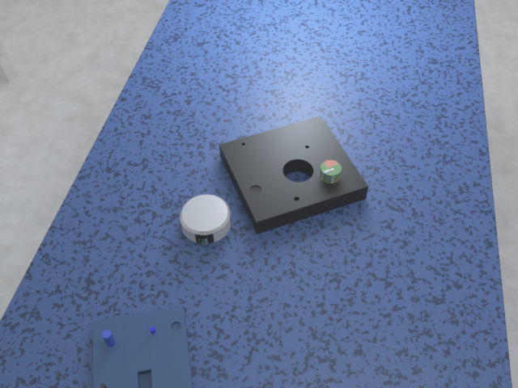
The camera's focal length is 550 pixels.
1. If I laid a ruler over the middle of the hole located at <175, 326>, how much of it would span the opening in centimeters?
1.5
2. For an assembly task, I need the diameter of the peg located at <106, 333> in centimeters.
1.3
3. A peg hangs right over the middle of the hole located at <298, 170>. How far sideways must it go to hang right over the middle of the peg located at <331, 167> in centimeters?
5.7
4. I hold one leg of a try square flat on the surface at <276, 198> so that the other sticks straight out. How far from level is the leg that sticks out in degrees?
90
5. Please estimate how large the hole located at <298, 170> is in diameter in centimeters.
5.5
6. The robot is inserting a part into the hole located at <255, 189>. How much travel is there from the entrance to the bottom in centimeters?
0.3
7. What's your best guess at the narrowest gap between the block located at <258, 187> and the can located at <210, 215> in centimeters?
3.0
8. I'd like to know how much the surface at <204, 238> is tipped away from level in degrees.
89
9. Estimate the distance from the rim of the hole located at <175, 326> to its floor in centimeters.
0.5
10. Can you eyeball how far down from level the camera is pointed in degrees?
51
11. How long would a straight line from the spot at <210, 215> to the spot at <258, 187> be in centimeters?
10.3
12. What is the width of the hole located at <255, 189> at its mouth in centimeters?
2.0
